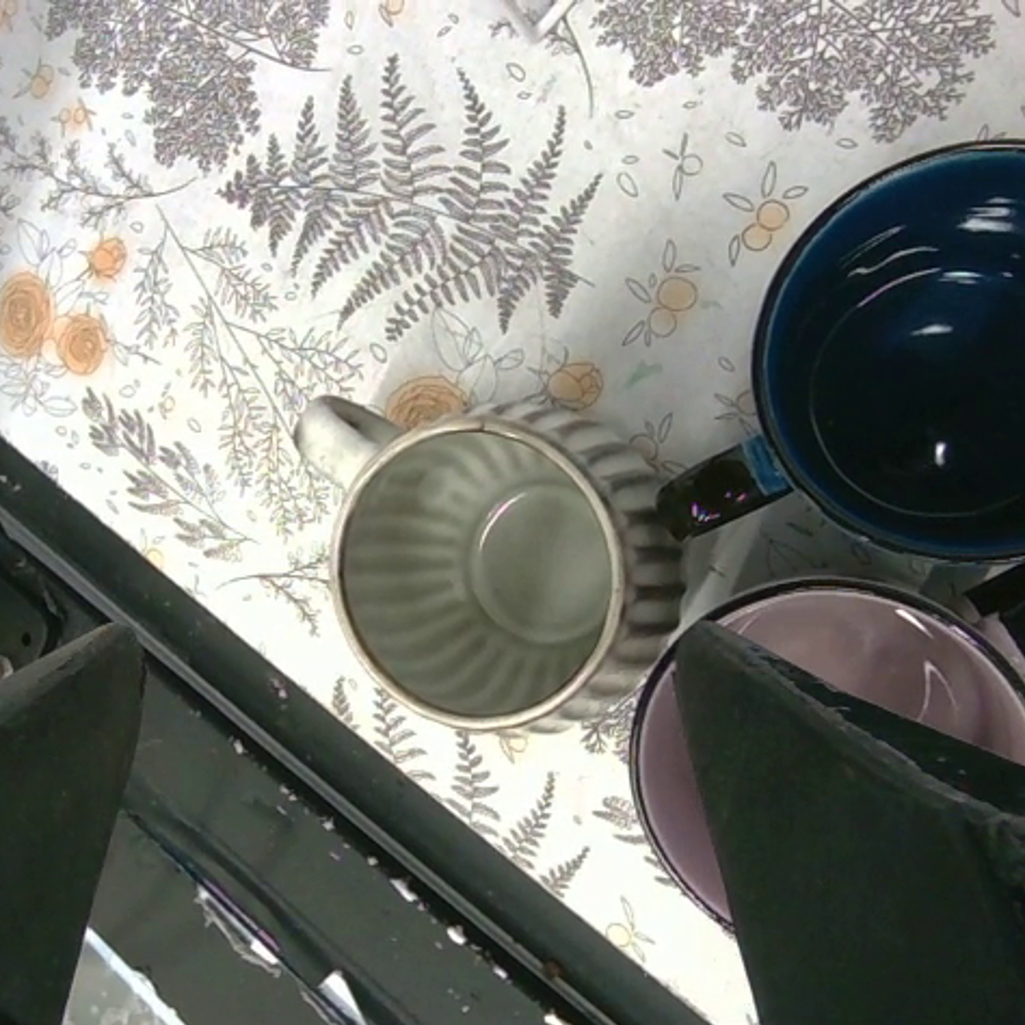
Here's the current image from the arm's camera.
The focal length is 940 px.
From the camera's view, to catch the ribbed grey mug at 509,582 before it topples sideways into the blue cup at 1000,329, put the support on its left or right side?
right
If a printed copy of the photo were rotated by 180 degrees twice, where would the blue cup at 1000,329 be, left or right?
right
